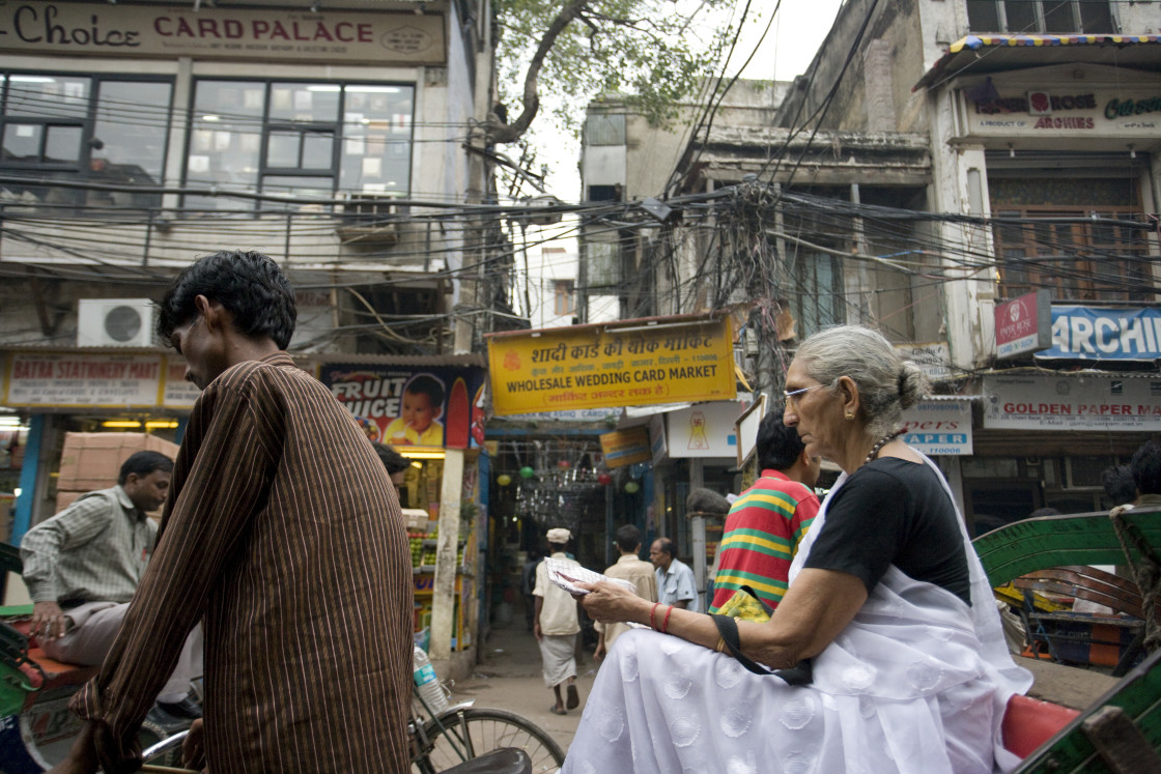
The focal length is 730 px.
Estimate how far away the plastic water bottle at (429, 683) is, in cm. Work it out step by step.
Edges: (414, 644), (446, 709)
Physical span ≈ 36.5 cm
Apparent span = √((446 − 414)² + (709 − 644)²) = 72 px
Distance from the camera = focal length × physical span ÷ apparent span = 730 × 36.5 ÷ 72 = 370.1 cm
